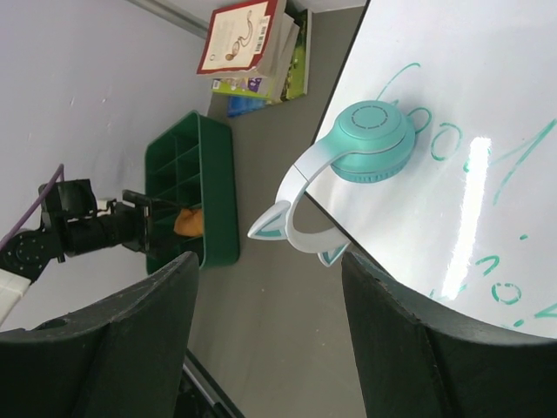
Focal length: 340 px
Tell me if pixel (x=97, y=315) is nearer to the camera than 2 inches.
No
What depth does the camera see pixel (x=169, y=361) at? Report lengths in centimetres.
10.6 centimetres
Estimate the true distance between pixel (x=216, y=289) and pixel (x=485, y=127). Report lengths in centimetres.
55.5 centimetres
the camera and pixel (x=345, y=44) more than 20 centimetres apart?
Yes
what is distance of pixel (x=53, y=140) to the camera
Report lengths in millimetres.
670 millimetres
